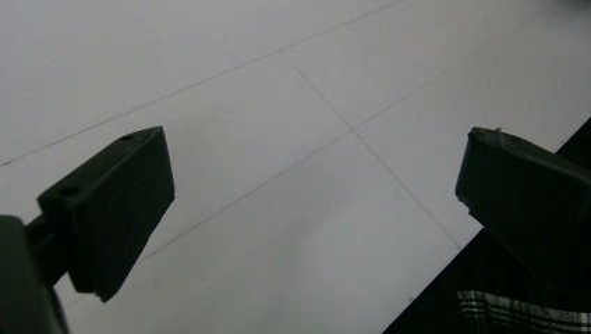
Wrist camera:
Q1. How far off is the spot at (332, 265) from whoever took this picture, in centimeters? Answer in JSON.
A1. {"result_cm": 17.6}

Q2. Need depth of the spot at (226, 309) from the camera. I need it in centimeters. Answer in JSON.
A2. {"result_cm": 15.7}

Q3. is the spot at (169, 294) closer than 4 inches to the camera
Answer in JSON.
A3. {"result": false}

